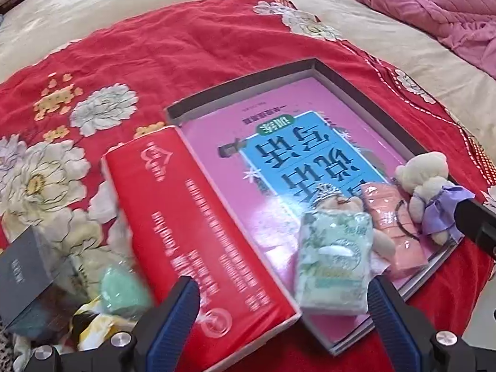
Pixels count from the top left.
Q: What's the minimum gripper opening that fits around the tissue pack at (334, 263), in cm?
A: 5.3 centimeters
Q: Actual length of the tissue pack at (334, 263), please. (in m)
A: 0.078 meters
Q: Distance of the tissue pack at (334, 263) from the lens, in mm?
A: 199 millimeters
